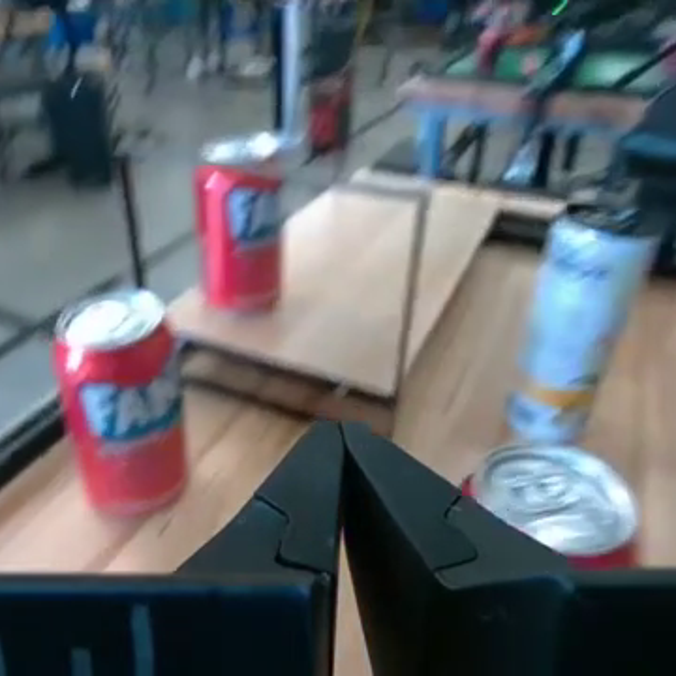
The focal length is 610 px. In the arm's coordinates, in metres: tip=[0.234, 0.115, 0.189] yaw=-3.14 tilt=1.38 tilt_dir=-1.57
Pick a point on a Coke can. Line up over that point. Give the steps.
Coke can: pixel (547, 487)
Where the gripper would land: below the picture
Error right in the picture ≈ 0.083 m
Error up in the picture ≈ 0.076 m
Picture right, in the arm's axes = (cos(yaw), sin(yaw)) = (cos(-3.14), sin(-3.14)) = (-1.000, -0.002)
Picture up, in the arm's axes = (-sin(yaw), cos(yaw)) = (0.002, -1.000)
Move = error right × picture right + error up × picture up = 0.083 × (-1.000, -0.002) + 0.076 × (0.002, -1.000) = (-0.083, -0.076) m
Target = tip + move = (0.234, 0.115) + (-0.083, -0.076) = (0.151, 0.039) m
Distance to move = √((-0.083)² + (-0.076)²) = 0.113 m
Lined up before the move (within 0.02 m)? 0.113 ≥ 0.02, so no
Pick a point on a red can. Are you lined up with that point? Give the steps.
Red can: pixel (117, 365)
Where the gripper would land: below the picture
Error right in the picture ≈ -0.094 m
Error up in the picture ≈ 0.167 m
Picture right, in the arm's axes = (cos(yaw), sin(yaw)) = (cos(-3.14), sin(-3.14)) = (-1.000, -0.002)
Picture up, in the arm's axes = (-sin(yaw), cos(yaw)) = (0.002, -1.000)
Move = error right × picture right + error up × picture up = -0.094 × (-1.000, -0.002) + 0.167 × (0.002, -1.000) = (0.094, -0.167) m
Target = tip + move = (0.234, 0.115) + (0.094, -0.167) = (0.328, -0.052) m
Distance to move = √(0.094² + (-0.167)²) = 0.192 m
Lined up (within 0.02 m)? 0.192 ≥ 0.02, so no
